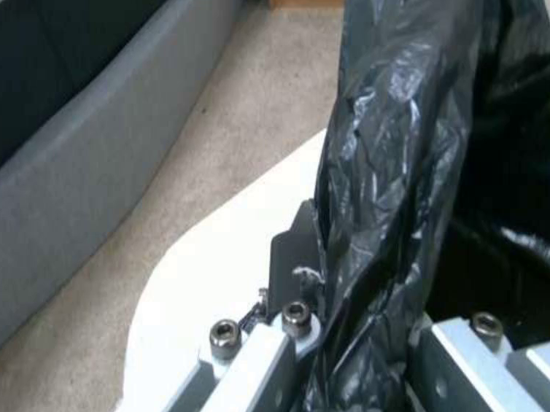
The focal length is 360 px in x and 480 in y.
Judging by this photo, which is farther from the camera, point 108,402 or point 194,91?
point 194,91

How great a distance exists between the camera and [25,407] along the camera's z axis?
19.03 inches

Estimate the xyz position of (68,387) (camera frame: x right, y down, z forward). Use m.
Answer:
(-0.287, 0.190, 0.492)

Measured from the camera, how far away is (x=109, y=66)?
0.607m

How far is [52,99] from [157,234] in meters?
0.224

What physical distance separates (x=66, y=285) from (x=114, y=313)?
117 mm

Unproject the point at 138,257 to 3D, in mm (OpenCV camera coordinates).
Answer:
(-232, 67, 612)

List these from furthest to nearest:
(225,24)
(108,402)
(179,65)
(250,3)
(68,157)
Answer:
1. (250,3)
2. (225,24)
3. (179,65)
4. (68,157)
5. (108,402)

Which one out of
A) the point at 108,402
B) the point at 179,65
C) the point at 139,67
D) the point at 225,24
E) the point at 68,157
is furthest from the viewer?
the point at 225,24

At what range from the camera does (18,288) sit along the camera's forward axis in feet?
1.764

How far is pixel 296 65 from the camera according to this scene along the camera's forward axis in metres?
0.906

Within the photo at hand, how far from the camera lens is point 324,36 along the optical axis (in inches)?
38.19

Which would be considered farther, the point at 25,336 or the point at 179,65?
the point at 179,65

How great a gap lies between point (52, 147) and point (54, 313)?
7.98 inches

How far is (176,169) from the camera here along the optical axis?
73.9 centimetres

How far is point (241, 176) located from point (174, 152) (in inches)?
6.83

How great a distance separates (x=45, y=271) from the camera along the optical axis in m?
0.566

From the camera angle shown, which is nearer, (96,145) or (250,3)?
(96,145)

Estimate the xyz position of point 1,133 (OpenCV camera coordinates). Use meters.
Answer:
(-0.358, -0.071, 0.471)

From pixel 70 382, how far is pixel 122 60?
397mm

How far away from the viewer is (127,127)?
2.089ft

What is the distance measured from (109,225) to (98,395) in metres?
0.244

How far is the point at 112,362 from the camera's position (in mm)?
504
